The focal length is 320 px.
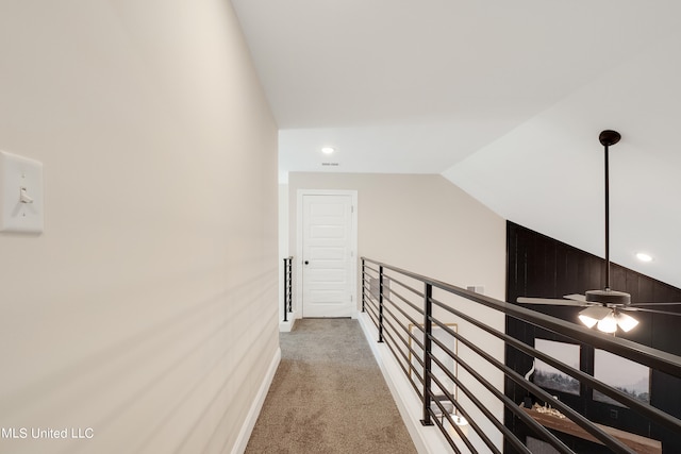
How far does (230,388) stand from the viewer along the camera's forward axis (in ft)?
5.10

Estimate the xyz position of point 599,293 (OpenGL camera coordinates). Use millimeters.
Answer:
(1861, -482, -2309)

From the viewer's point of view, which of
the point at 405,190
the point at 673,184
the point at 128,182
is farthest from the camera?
the point at 405,190

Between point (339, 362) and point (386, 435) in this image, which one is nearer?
point (386, 435)

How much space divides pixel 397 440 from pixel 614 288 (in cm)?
463

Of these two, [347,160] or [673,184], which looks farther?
[347,160]

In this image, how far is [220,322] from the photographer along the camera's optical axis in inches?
55.7

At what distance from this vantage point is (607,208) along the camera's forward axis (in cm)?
254

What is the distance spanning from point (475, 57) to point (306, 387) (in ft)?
8.52

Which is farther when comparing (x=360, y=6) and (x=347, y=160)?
(x=347, y=160)

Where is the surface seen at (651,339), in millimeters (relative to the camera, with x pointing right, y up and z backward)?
(4162, -1508, -4297)

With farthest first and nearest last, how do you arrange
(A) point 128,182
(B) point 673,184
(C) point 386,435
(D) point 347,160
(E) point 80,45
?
1. (D) point 347,160
2. (B) point 673,184
3. (C) point 386,435
4. (A) point 128,182
5. (E) point 80,45

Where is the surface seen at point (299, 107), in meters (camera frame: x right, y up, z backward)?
(-0.34, 1.00, -2.69)

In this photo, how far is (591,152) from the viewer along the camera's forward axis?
9.28 feet

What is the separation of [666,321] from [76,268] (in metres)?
6.08

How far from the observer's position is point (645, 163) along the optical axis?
2588mm

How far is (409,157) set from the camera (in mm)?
4168

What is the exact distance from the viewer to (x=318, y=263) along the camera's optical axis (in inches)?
197

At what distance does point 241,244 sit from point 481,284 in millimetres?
4559

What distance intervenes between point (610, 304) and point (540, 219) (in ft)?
8.71

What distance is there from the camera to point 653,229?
322cm

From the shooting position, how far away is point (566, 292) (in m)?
5.08

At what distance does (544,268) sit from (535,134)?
3011mm
